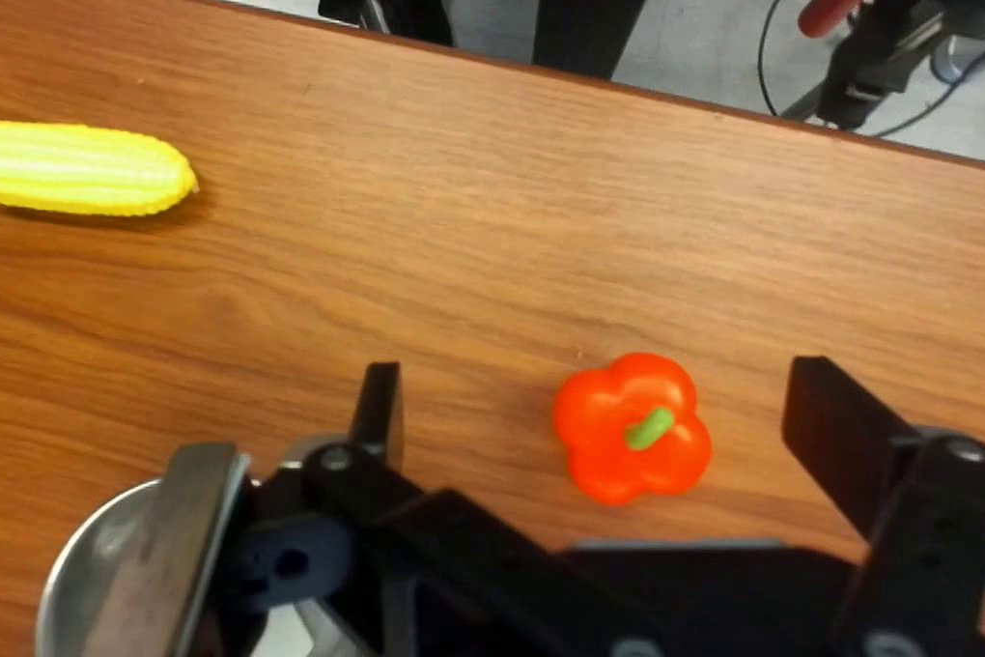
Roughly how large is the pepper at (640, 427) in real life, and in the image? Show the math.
Actual size ≈ 4.7 cm
Opposite edges: (567, 450), (694, 411)
Size in the image = √((694 - 567)² + (450 - 411)²) = 133 px
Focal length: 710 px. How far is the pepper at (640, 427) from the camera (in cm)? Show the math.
Distance from the camera = focal length × actual size / size in the image = 710 × 4.7 / 133 = 25.1 cm
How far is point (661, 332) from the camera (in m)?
0.289
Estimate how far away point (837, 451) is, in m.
0.140
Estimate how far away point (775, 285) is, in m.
0.287
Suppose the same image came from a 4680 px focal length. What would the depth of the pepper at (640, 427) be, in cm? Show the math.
Distance from the camera = focal length × actual size / size in the image = 4680 × 4.7 / 133 = 165.4 cm
